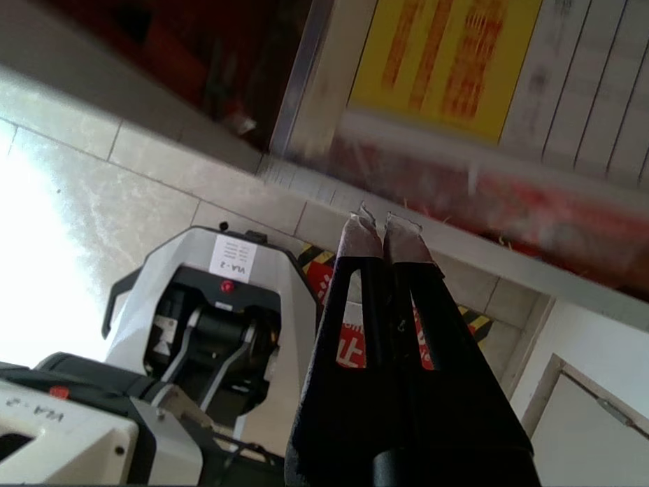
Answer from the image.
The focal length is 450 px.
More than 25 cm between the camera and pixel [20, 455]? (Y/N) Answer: Y
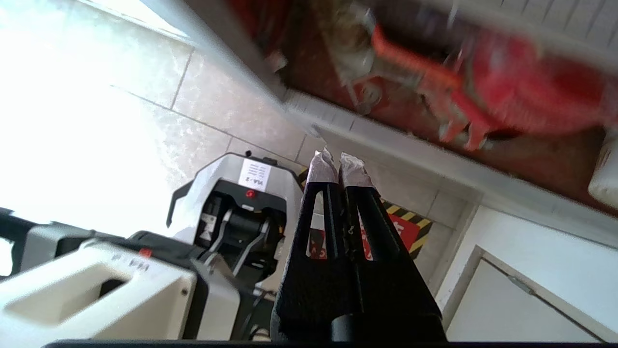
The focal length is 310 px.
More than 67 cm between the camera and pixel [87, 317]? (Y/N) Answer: N
